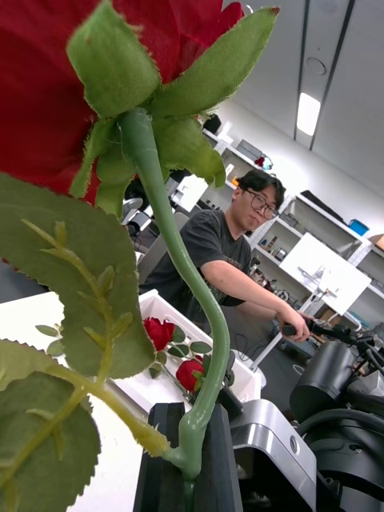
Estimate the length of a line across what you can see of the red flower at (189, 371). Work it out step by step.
True size ≈ 6.1 cm
Opposite edges: (183, 385), (195, 361)
Size in the image = √((195 − 183)² + (385 − 361)²) = 27 px
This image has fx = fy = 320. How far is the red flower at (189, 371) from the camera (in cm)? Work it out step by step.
Distance = focal length × true size ÷ size in the image = 320 × 6.1 ÷ 27 = 72.3 cm
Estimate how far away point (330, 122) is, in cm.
414.9
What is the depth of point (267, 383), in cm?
303.9
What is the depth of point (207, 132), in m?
5.88
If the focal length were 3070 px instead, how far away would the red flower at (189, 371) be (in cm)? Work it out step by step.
Distance = focal length × true size ÷ size in the image = 3070 × 6.1 ÷ 27 = 693.6 cm
